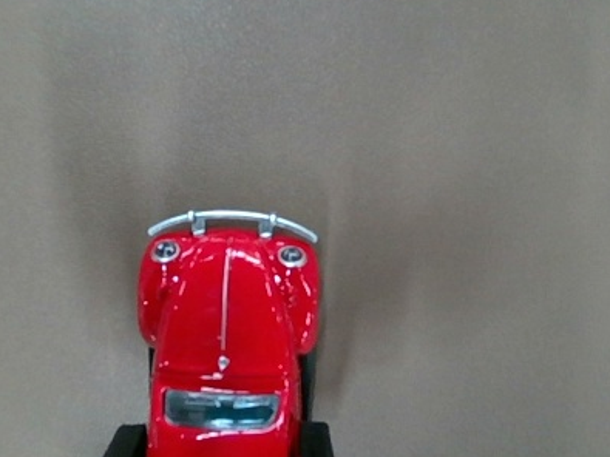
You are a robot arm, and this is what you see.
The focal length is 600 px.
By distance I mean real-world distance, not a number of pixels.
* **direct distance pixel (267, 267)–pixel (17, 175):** 7.2 cm.
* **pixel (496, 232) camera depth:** 16.3 cm.
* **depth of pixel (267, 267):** 14.3 cm.
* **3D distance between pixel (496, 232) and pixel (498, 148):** 2.2 cm.
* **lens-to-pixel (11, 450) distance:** 16.8 cm.
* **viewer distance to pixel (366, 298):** 16.5 cm.
